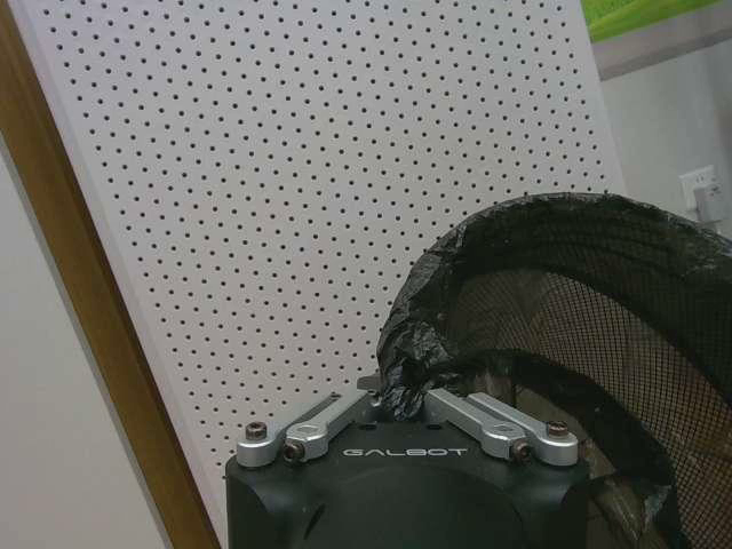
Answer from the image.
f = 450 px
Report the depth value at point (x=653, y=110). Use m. Somewhere near 0.997 metres.
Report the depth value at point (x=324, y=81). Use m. Somewhere near 0.431 metres.
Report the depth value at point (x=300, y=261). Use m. Somewhere near 0.446 metres.
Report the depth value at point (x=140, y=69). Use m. Somewhere near 0.416 metres.
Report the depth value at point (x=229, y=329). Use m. Somewhere near 0.447 metres.
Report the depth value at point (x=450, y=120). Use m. Somewhere near 0.445 metres.
